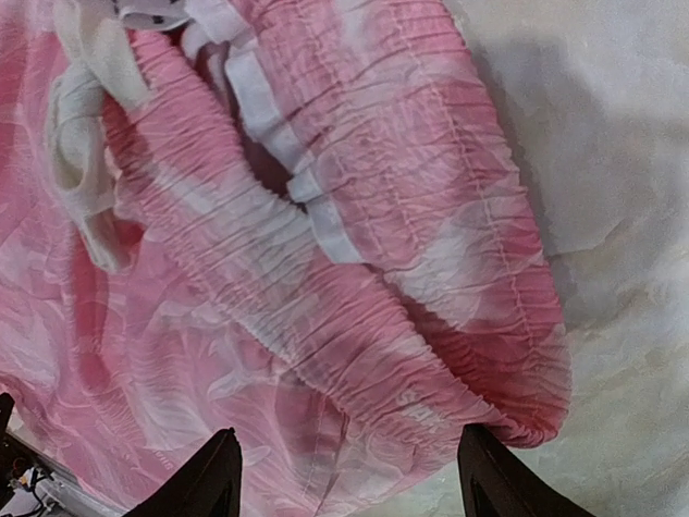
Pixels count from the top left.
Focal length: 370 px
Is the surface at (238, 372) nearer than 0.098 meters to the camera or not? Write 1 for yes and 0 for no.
0
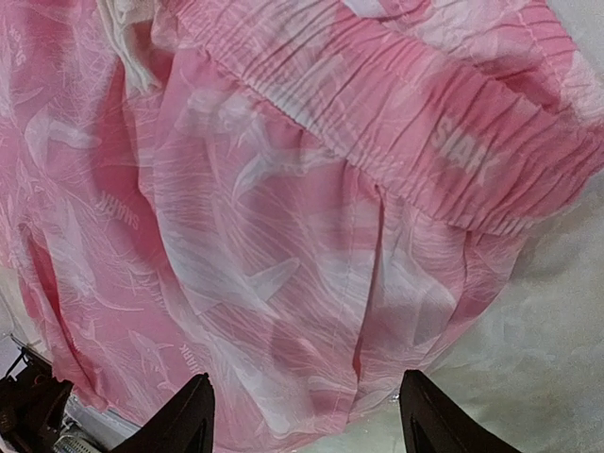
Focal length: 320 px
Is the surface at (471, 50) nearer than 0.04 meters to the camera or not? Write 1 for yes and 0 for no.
0
